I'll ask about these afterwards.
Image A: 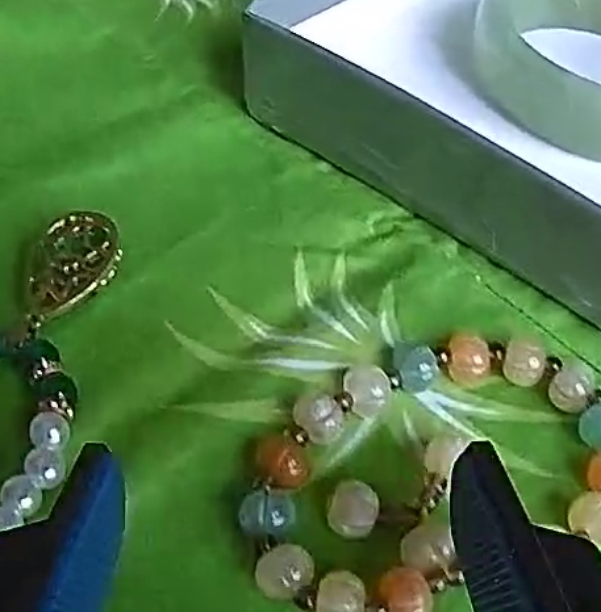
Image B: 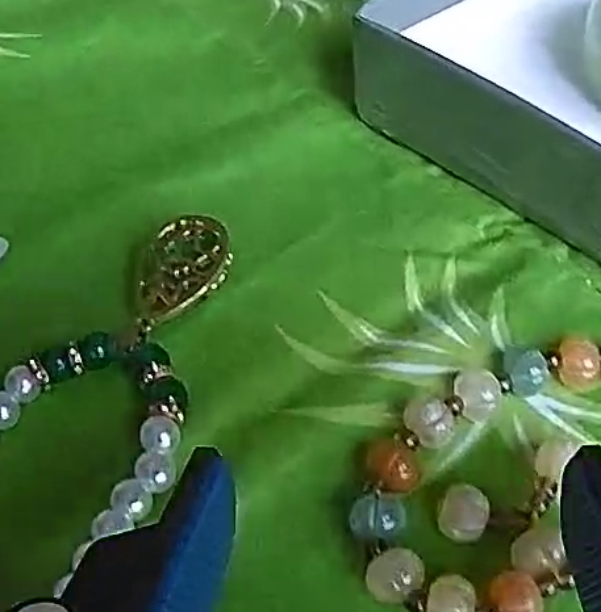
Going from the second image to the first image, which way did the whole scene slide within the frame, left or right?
Left
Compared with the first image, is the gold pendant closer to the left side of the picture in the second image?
No
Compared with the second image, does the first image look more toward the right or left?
Right
